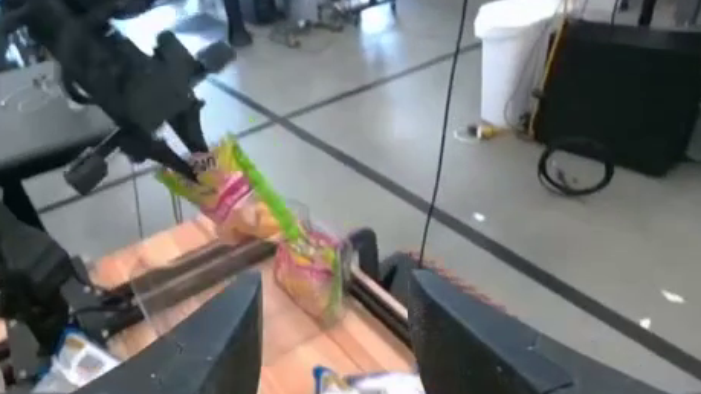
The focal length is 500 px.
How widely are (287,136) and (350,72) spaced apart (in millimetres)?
1070

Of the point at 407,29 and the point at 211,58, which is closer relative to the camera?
the point at 211,58

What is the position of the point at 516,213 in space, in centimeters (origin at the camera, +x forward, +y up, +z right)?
(223.6, -7.0, 71.2)

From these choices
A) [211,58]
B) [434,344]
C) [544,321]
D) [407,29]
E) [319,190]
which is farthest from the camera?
[407,29]

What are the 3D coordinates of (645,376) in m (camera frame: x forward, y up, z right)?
(1.542, -0.528, 0.859)

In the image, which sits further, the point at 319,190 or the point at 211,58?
the point at 319,190

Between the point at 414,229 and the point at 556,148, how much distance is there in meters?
0.864

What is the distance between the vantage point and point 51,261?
0.559 meters

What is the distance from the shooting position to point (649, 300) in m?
1.785

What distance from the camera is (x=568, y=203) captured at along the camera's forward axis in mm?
2262

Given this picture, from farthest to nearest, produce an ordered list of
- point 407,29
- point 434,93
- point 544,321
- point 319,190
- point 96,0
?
point 407,29 > point 434,93 > point 319,190 > point 544,321 > point 96,0

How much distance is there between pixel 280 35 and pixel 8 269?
453.6 centimetres

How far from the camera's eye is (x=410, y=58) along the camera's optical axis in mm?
3940

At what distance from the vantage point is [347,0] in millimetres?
4919

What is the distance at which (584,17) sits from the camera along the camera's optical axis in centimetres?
259.7

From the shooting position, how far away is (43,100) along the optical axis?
1.002 m

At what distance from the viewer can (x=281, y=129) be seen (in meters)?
3.094

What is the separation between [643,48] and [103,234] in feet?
8.063

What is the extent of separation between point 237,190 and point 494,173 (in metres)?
2.196

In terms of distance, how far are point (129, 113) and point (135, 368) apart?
368mm

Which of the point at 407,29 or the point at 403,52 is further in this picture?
the point at 407,29

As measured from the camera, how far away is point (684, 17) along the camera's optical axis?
2.342 m

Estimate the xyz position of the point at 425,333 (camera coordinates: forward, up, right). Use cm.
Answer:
(9.8, -2.7, 1.4)
